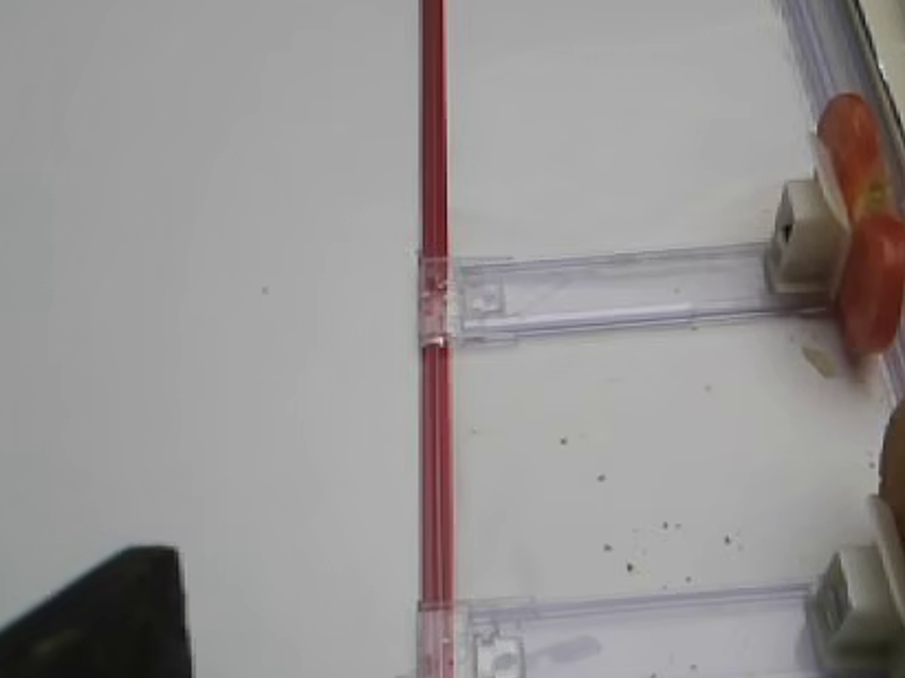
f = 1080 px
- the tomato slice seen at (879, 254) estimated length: 4.8 centimeters
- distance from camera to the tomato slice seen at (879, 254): 34.2 centimeters
